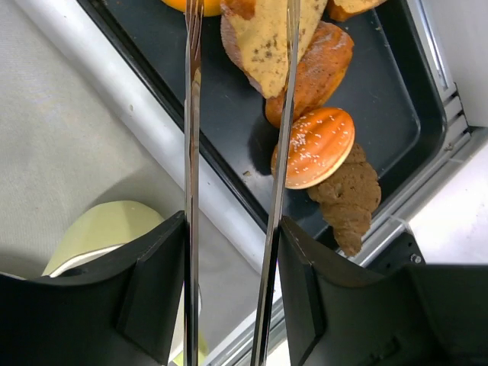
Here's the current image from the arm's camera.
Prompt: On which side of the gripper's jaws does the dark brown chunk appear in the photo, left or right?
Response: right

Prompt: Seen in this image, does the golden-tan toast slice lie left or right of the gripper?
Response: right

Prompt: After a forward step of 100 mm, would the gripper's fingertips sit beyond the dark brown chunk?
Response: yes

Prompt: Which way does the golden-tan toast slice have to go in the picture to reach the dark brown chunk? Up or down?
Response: down

